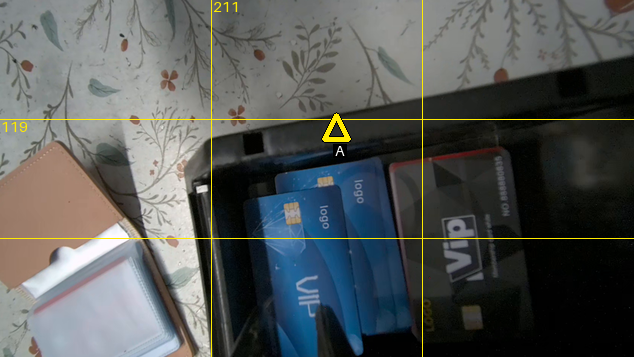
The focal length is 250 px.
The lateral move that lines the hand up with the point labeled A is 0.6 inches to the right.
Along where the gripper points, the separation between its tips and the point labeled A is 0.5 inches.
